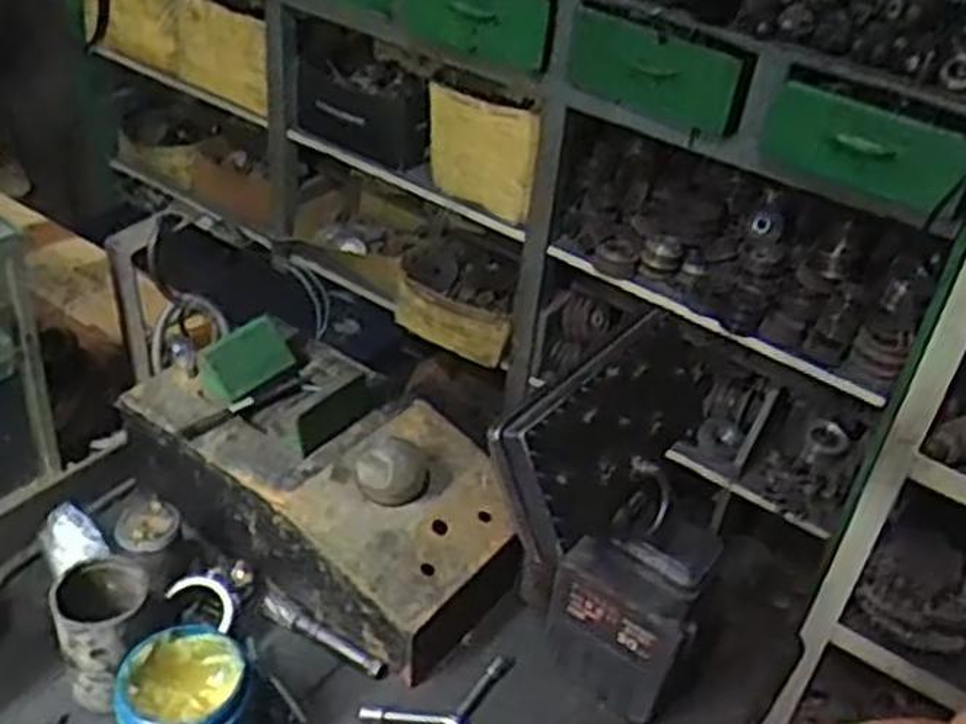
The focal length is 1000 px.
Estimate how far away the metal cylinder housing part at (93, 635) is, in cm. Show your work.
Edges: (100, 557), (100, 714)
Physical size: about 12.1 cm
Apparent size = 714 - 557 = 157 px
Distance = focal length * physical size / apparent size = 1000 * 12.1 / 157 = 77.1 cm
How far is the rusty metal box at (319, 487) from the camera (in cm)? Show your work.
Edges: (166, 367), (495, 605)
Physical size: about 36.3 cm
Apparent size = sqrt((495 - 166)^2 + (605 - 367)^2) = 406 px
Distance = focal length * physical size / apparent size = 1000 * 36.3 / 406 = 89.4 cm
